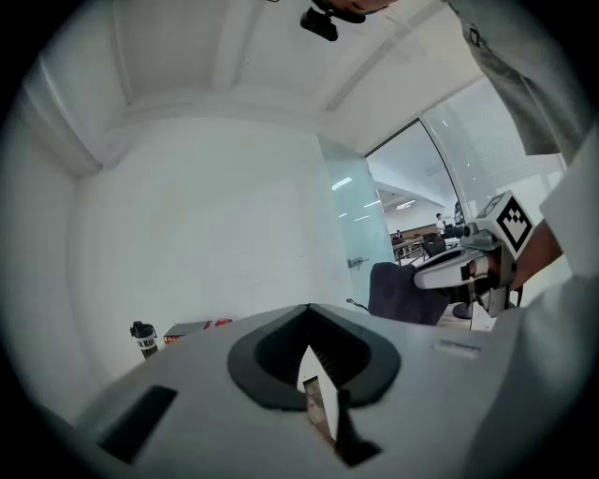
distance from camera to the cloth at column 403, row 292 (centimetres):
15.8
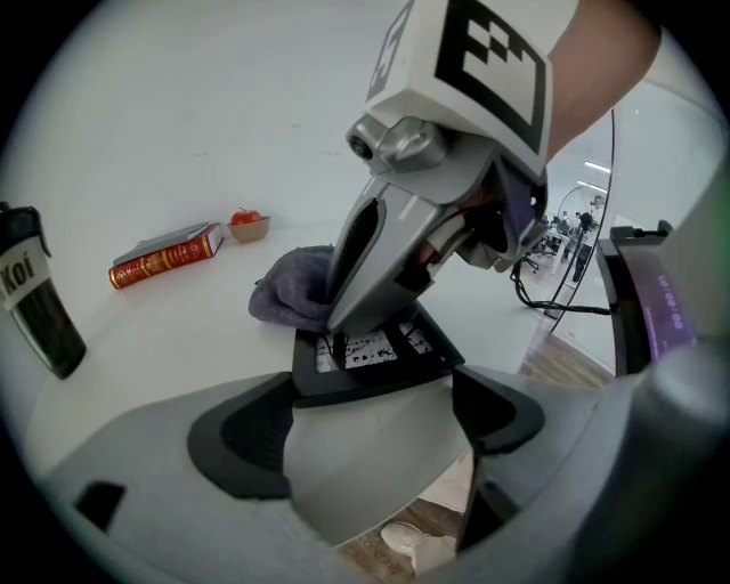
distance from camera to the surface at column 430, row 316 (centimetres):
15.5
